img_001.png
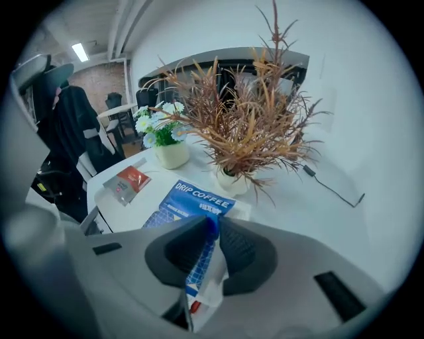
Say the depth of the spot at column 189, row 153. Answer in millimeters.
Depth: 364 millimetres.
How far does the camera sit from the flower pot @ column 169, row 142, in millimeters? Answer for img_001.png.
About 249 millimetres from the camera.
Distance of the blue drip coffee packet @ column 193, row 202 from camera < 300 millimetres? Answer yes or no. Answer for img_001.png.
Yes.
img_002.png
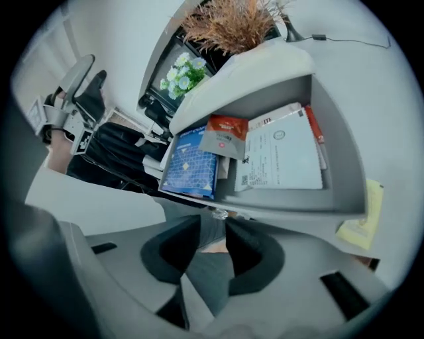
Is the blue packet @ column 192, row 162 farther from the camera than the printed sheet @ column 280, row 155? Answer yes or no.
Yes.
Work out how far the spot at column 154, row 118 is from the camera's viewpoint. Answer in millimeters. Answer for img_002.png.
1489 millimetres from the camera.
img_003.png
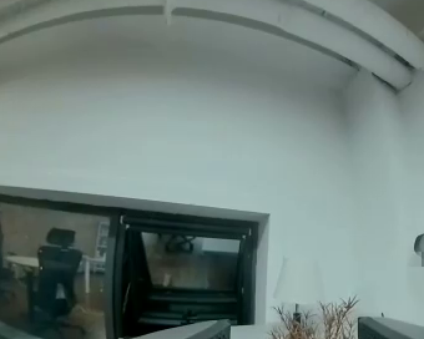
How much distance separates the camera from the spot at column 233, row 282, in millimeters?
Approximately 1222 millimetres.
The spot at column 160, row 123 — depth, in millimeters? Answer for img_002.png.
Its depth is about 1633 millimetres.
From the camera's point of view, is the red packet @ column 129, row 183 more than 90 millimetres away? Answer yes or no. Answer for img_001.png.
Yes.
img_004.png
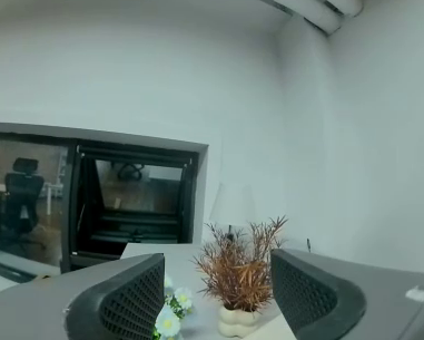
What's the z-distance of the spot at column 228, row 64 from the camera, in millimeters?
The spot at column 228, row 64 sits about 1098 millimetres away.
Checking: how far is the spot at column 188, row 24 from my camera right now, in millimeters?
Looks like 1039 millimetres.
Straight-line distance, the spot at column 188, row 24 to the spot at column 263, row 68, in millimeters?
Just about 689 millimetres.
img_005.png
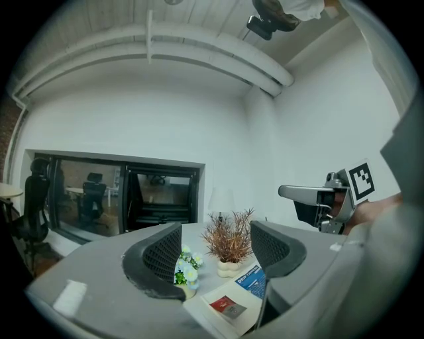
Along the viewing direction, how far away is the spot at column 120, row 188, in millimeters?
Somewhere near 888 millimetres.
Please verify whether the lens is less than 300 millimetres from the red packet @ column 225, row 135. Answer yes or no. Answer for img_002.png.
Yes.
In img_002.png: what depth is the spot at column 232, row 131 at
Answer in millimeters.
The spot at column 232, row 131 sits about 129 millimetres away.
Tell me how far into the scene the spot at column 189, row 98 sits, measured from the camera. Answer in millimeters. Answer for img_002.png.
It's about 226 millimetres away.
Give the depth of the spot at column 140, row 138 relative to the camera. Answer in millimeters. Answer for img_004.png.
Close to 963 millimetres.
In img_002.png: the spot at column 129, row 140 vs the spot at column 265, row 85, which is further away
The spot at column 129, row 140 is the more distant one.
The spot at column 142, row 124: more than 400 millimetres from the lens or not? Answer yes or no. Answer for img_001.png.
No.
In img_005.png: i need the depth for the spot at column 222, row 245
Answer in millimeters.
Roughly 268 millimetres.
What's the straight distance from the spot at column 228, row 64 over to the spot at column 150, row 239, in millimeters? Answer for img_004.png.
That's roughly 1521 millimetres.
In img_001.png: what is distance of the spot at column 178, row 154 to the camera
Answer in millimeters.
Around 281 millimetres.
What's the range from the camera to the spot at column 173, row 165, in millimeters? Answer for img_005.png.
Around 1094 millimetres.
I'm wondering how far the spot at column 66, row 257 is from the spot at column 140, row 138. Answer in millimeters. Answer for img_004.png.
It's about 1015 millimetres.
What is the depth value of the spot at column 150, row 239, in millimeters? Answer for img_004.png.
Estimated at 1319 millimetres.
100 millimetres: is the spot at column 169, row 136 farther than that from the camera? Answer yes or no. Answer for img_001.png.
Yes.
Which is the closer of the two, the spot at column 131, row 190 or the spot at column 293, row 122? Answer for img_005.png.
The closer one is the spot at column 293, row 122.
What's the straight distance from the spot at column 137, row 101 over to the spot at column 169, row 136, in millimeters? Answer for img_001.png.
It comes to 1677 millimetres.
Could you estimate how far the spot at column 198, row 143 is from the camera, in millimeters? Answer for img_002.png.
Its depth is about 150 millimetres.
